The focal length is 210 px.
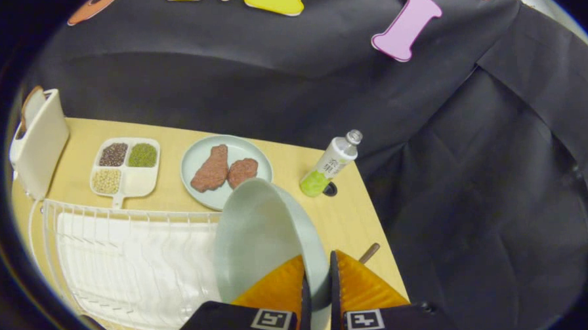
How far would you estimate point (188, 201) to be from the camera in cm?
38.9

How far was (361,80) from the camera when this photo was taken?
0.564 metres

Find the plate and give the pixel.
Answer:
[258, 245]

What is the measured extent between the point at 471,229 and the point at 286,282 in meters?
0.836

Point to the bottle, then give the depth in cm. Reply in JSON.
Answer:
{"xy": [331, 164], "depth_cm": 41.7}

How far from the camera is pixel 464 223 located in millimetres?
584

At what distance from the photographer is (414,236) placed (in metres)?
0.780

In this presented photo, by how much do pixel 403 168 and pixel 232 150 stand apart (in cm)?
74.7

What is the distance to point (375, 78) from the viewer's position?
0.562m

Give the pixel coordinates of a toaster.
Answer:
(39, 139)

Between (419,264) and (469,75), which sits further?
(419,264)

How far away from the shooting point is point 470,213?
572mm

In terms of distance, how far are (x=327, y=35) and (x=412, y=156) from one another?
69.0 cm

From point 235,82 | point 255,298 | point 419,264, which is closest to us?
point 255,298

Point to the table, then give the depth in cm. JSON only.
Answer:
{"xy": [350, 217], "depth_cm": 52.0}

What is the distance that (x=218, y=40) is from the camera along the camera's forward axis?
38.8 cm

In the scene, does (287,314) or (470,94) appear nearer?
(287,314)

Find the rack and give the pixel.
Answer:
[121, 257]

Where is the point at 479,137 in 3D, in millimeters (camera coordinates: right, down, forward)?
(685, -131, 557)

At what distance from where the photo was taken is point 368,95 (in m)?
0.614

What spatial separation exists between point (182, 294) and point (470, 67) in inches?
45.88

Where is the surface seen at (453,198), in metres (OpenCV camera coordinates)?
(0.619, 0.148, 0.648)
